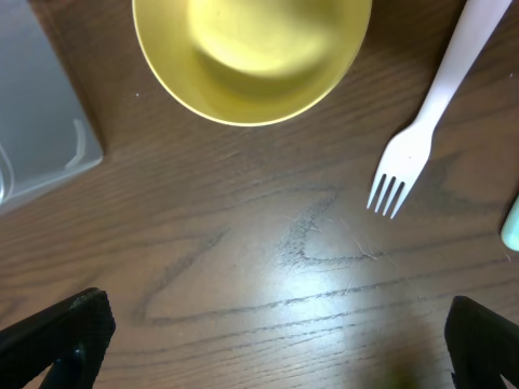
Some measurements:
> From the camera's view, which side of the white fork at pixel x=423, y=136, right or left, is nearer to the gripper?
Left
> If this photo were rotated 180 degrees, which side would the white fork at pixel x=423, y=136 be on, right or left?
Left
